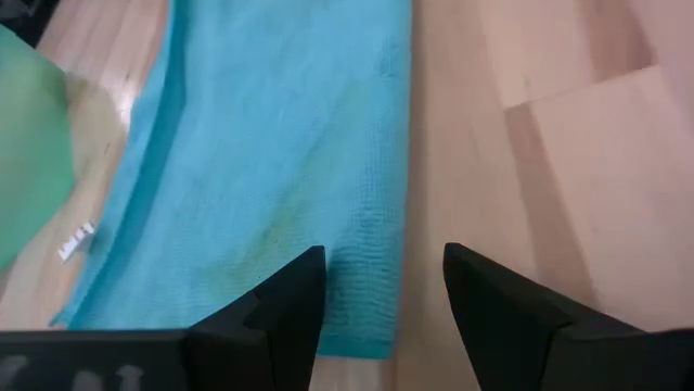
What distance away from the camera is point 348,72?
0.523ft

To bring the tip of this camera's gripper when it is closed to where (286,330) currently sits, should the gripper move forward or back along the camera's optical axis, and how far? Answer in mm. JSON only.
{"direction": "back", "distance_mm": 44}

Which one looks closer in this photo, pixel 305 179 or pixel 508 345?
pixel 508 345

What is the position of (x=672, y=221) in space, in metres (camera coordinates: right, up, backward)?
(0.084, -0.006, -0.090)

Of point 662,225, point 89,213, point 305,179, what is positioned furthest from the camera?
point 89,213

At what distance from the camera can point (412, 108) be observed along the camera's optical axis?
0.472ft

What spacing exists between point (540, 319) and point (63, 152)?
36.4cm

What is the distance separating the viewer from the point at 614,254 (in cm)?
9.4

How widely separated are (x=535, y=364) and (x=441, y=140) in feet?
0.285

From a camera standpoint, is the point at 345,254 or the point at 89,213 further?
the point at 89,213

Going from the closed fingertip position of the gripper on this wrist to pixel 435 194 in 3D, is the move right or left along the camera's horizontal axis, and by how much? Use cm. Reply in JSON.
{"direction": "right", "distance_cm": 2.0}

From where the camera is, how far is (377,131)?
0.135 m

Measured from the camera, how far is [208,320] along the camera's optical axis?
62 mm

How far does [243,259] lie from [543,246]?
4.56 inches

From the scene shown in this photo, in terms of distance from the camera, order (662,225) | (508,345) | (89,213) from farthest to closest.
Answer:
(89,213) → (662,225) → (508,345)

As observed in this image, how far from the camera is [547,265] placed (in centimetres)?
10.0

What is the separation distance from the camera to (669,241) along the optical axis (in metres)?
0.089

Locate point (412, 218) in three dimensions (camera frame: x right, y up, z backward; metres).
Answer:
(0.022, -0.007, -0.126)

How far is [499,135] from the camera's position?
12.2 centimetres

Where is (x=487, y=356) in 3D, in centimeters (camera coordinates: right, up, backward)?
(3.1, -3.6, -7.9)

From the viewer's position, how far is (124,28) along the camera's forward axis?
358 mm

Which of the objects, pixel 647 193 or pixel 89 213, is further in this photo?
pixel 89 213

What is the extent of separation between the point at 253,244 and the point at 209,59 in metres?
0.138

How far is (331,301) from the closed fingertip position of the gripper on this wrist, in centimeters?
2.5

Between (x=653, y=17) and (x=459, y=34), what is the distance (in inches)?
2.48

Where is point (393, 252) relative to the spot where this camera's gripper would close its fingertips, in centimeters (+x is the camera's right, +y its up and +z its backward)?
(0.4, 0.1, -0.9)

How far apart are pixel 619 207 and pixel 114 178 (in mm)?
265
